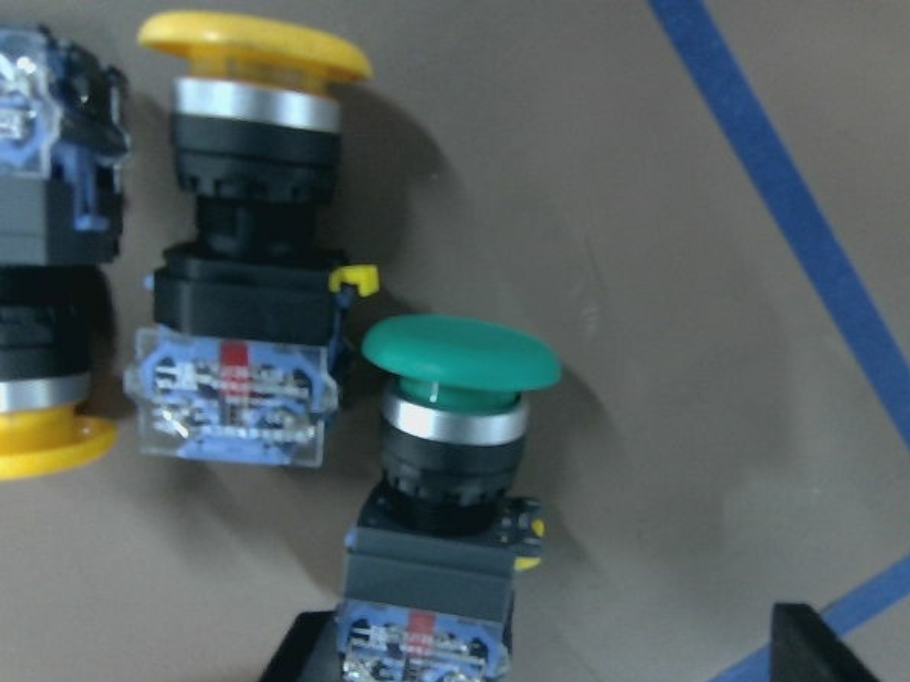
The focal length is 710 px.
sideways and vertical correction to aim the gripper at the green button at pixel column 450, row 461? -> Approximately 20 mm to the left and 44 mm up.
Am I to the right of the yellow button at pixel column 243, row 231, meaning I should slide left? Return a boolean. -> True
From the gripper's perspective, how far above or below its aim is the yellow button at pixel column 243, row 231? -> About 85 mm up.
